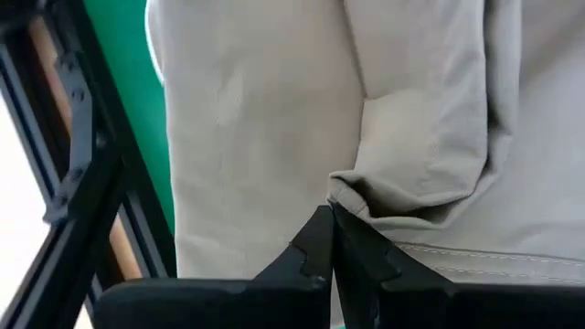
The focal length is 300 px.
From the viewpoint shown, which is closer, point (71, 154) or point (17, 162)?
point (71, 154)

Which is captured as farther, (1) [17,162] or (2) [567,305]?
(1) [17,162]

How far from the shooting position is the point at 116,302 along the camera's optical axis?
0.036 metres

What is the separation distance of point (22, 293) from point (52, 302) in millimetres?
14

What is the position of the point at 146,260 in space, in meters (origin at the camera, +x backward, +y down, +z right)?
(-0.206, 0.066, -0.104)

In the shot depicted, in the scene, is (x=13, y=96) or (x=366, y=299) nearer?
(x=366, y=299)

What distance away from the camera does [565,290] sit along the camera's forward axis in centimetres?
3.4

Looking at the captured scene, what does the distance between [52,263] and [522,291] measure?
0.175 m

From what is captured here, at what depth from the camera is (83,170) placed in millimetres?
169

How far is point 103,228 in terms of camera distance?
0.537 ft

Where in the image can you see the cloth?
(274,119)

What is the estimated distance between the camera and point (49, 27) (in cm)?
19.5

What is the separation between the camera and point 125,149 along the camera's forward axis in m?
0.202

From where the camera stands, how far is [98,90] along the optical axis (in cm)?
19.4

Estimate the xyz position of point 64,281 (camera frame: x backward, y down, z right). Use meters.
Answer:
(-0.136, 0.053, -0.107)

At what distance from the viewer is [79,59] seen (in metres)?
0.190

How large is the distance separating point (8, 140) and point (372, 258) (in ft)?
0.970

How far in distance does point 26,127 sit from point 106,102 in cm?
7.2
